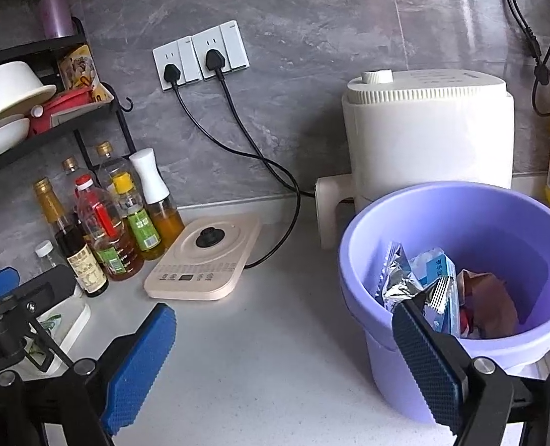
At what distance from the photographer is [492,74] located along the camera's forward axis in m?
0.380

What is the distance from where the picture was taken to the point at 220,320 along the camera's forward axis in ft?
1.375

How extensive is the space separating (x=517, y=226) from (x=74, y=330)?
640mm

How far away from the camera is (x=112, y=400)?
0.063 meters

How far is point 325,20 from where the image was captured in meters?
0.411

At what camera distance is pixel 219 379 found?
33.1 centimetres

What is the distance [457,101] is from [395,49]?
0.791ft

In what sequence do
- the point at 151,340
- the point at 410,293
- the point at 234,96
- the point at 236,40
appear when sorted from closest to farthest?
the point at 151,340 < the point at 410,293 < the point at 236,40 < the point at 234,96

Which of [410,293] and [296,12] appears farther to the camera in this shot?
[296,12]

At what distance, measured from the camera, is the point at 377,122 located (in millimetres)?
275

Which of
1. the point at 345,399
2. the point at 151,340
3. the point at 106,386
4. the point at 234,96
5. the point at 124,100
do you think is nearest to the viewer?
the point at 106,386

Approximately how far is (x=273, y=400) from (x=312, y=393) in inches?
1.65

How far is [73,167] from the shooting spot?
546 mm

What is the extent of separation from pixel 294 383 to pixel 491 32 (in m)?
0.594

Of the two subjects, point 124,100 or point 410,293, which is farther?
point 124,100

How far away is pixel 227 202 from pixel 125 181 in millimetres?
214

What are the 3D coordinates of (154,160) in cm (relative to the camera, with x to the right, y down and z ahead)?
(-23.4, -11.9, 55.8)

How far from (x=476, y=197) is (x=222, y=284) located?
35.3cm

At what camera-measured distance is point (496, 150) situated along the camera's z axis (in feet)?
0.823

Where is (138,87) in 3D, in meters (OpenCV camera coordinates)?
(-0.275, -0.271, 0.535)

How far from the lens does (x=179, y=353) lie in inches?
14.89

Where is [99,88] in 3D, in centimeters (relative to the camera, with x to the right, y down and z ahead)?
(-36.1, -27.3, 51.5)

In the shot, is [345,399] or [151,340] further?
[345,399]
